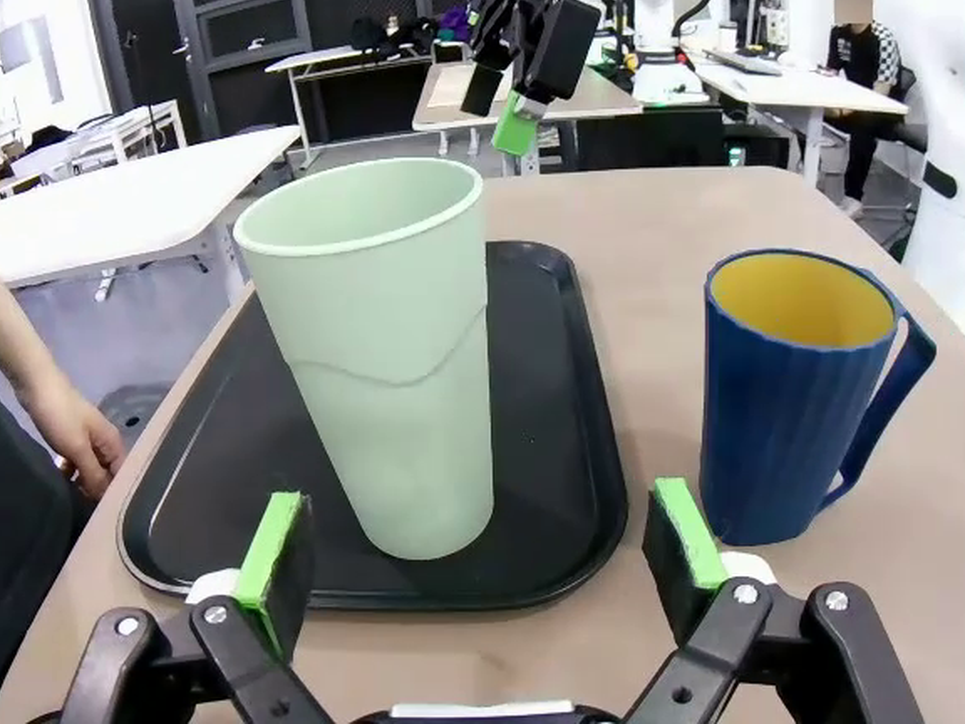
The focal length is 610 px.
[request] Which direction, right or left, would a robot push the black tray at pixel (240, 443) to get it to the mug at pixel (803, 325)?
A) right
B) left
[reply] A
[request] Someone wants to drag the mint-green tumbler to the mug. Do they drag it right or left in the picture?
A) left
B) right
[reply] B
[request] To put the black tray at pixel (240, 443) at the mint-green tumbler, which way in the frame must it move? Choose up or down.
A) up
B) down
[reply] A
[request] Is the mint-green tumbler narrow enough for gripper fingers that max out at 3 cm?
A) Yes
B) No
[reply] B
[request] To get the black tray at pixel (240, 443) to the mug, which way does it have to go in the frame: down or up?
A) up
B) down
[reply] A
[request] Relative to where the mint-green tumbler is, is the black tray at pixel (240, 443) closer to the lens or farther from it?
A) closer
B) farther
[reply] B
